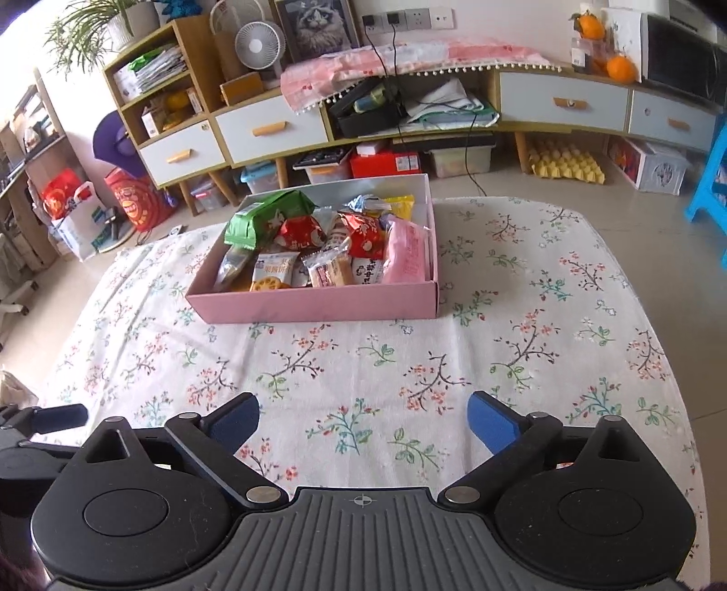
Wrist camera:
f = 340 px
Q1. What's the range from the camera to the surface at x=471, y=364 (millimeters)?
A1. 261

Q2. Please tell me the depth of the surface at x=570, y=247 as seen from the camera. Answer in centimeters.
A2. 32.6

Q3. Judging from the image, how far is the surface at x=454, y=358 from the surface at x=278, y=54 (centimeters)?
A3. 111.4

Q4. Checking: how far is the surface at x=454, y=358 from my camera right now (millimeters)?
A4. 270

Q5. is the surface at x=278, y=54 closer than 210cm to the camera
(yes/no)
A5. Yes.

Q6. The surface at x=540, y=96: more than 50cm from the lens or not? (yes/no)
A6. Yes.

